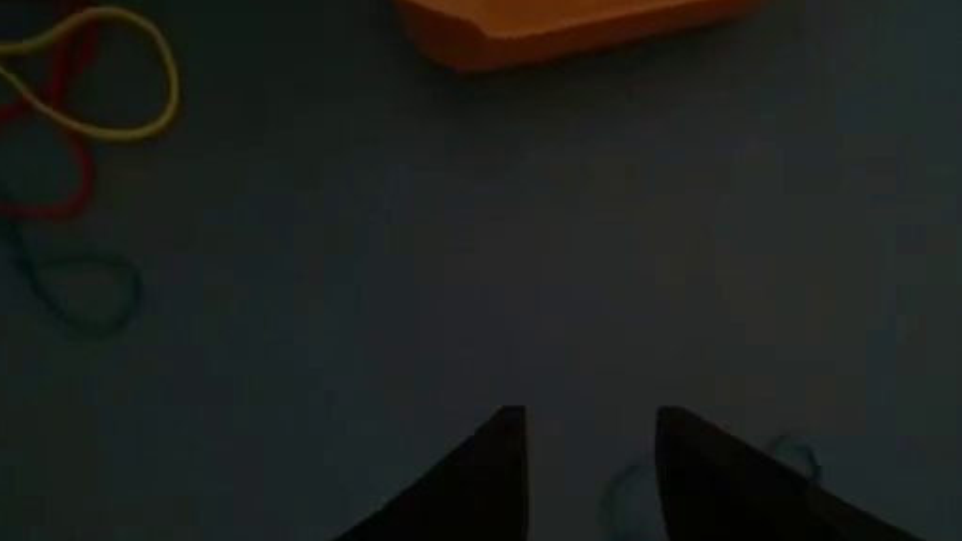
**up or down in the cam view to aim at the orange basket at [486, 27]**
Up

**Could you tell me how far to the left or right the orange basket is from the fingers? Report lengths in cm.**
Left 2.7 cm

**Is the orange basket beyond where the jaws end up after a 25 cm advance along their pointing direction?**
No

